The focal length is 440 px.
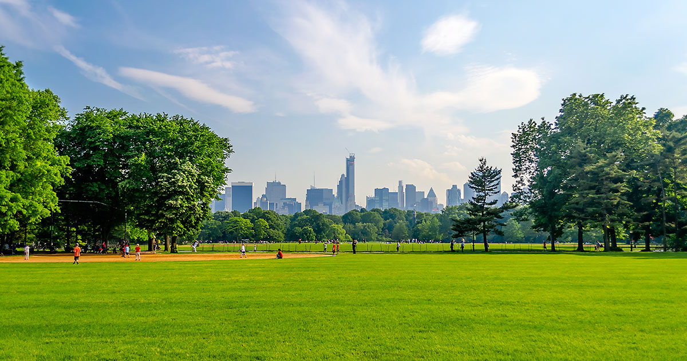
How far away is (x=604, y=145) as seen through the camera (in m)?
57.1

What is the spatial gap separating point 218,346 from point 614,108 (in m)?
63.5

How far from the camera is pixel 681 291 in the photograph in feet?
51.1

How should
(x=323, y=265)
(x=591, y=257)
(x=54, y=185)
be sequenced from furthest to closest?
1. (x=54, y=185)
2. (x=591, y=257)
3. (x=323, y=265)

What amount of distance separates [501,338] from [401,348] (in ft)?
7.49

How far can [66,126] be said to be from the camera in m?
55.1

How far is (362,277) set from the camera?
21094 millimetres

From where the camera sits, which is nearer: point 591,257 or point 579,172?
point 591,257

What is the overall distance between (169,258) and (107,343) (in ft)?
120

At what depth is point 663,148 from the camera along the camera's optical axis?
55719mm

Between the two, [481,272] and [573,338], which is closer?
[573,338]

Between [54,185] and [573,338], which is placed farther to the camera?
[54,185]

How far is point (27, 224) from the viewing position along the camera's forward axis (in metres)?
55.5

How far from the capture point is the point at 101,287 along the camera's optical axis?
1733 cm

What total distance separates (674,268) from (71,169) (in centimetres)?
5289

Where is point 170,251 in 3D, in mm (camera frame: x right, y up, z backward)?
(-23302, -9514, -59781)

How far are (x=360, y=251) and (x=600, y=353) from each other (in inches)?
2234

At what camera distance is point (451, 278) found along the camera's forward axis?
20516mm

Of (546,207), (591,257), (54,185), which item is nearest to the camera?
(591,257)

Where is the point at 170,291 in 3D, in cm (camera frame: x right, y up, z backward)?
(-633, -406, -1630)

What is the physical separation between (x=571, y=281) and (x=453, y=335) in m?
12.2

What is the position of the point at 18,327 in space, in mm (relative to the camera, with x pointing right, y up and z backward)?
(-7598, -3434, -10391)

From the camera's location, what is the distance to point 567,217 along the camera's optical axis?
2307 inches
